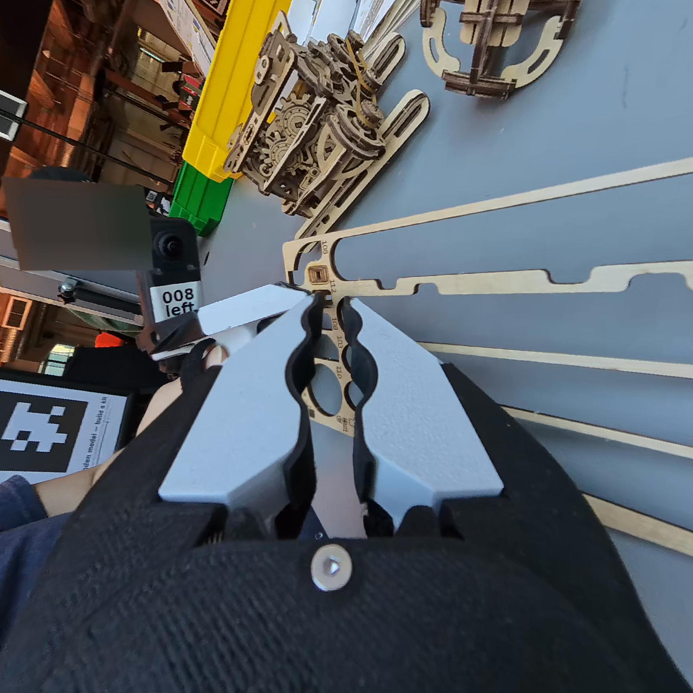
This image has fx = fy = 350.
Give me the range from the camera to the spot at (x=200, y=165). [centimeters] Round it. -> 64
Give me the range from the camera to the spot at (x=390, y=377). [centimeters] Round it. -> 9
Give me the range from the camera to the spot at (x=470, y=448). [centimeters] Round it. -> 7
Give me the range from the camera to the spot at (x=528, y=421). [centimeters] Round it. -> 11
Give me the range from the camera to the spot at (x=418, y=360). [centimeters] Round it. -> 10
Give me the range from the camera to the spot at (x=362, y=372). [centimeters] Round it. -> 10
